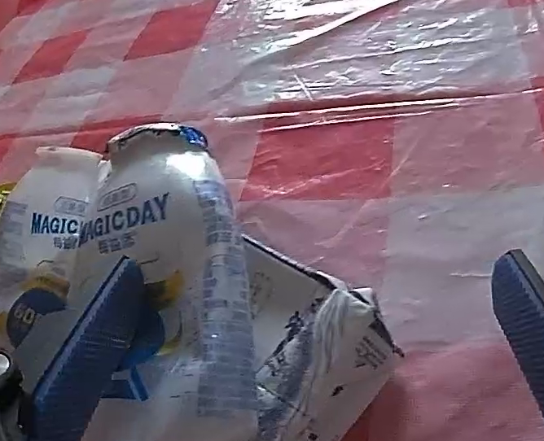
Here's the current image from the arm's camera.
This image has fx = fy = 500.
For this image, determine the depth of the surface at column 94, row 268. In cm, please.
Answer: approximately 12.8 cm
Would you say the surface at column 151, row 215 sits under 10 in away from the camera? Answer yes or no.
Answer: yes
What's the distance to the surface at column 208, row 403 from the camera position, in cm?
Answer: approximately 10.1 cm
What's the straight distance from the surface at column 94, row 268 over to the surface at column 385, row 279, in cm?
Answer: approximately 8.5 cm
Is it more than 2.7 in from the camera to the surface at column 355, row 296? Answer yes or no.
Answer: yes
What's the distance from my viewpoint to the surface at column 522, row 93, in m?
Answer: approximately 0.176 m
